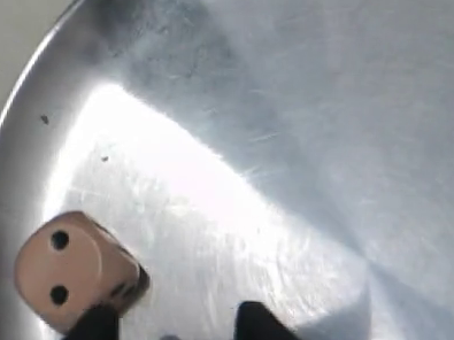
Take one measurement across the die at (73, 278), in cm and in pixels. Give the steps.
True span ~ 3.3 cm
Endpoints: (37, 314), (114, 238)
Span in pixels = sqrt((114 - 37)**2 + (314 - 238)**2) = 108 px
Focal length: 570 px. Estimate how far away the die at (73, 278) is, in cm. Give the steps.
Depth = focal length * true span / span in pixels = 570 * 3.3 / 108 = 17.4 cm
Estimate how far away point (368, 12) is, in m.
0.186
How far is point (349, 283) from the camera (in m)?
0.169
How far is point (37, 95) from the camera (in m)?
0.198
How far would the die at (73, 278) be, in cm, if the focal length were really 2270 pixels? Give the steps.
Depth = focal length * true span / span in pixels = 2270 * 3.3 / 108 = 69.4 cm
